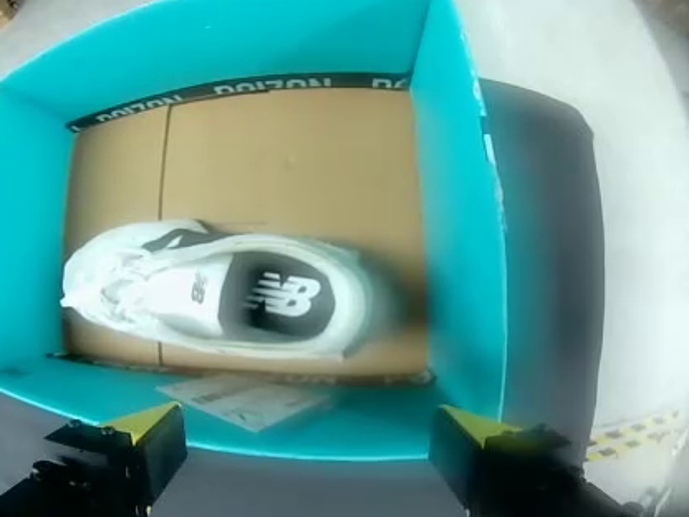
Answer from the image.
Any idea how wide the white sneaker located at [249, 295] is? 3.1 inches.
